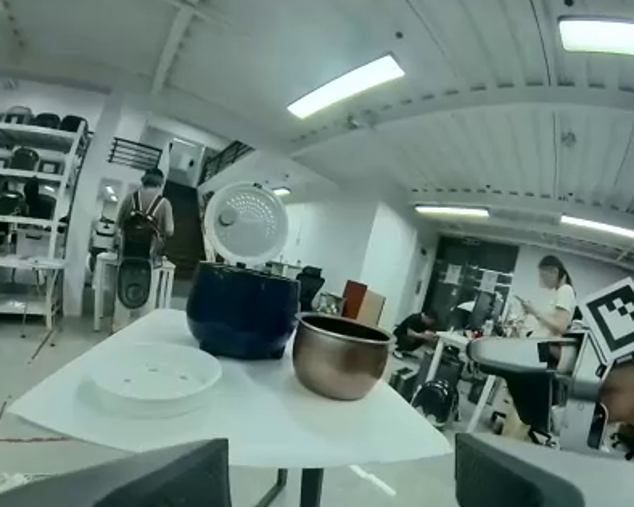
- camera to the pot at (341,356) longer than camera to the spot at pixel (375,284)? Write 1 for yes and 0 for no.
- 0
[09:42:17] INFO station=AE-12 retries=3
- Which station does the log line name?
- AE-12
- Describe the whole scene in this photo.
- A white table in a workshop-like room holds an open cooker, a metallic inner pot and a round white plastic piece. Behind it, several people are standing or crouching among desks and equipment. Shelves stand on the left, and bright lights hang from the ceiling.
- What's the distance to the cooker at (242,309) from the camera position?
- Roughly 50.7 cm.
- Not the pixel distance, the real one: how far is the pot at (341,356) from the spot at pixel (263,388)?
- Roughly 16.6 cm.
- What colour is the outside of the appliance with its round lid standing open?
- The outside of the appliance is dark blue.
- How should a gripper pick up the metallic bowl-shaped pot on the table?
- Grip it gently by the rim.
